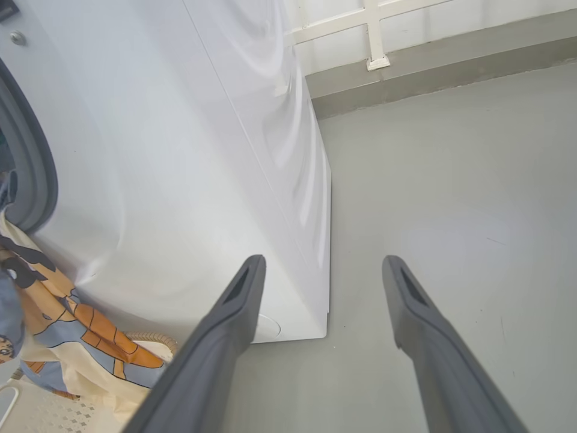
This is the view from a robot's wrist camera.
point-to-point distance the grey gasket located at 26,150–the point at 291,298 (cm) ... 27
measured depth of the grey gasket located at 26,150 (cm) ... 24
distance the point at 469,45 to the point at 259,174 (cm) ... 86
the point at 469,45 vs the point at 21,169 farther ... point at 469,45
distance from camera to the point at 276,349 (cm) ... 43
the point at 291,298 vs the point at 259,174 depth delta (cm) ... 7
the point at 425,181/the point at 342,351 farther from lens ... point at 425,181
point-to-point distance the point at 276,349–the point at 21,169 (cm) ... 36
